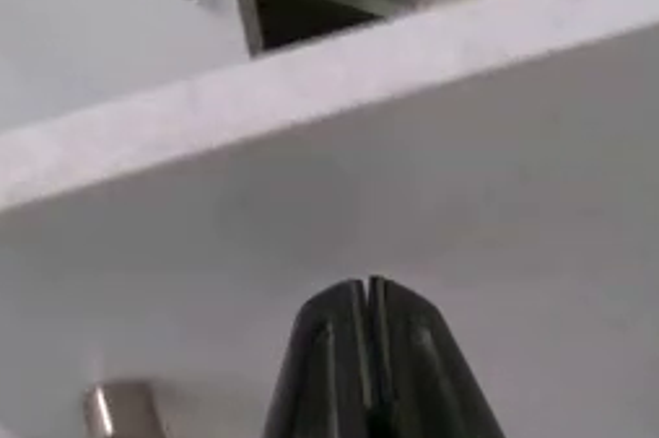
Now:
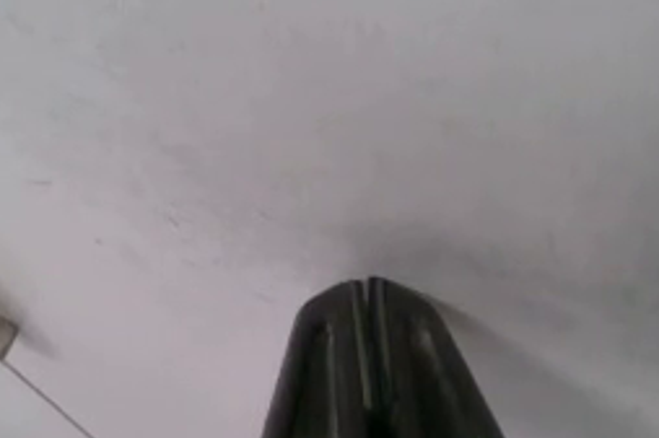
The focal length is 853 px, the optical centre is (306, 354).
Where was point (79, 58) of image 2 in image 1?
out of view
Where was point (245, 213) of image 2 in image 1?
out of view
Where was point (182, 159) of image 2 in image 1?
out of view
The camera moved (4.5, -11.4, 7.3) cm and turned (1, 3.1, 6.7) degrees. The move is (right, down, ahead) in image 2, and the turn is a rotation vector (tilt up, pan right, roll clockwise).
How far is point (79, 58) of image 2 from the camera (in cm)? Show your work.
In image 1: out of view, so can't triangulate
Estimated depth ≈ 13.1 cm
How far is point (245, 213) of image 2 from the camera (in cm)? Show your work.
In image 1: out of view, so can't triangulate
Estimated depth ≈ 15.6 cm
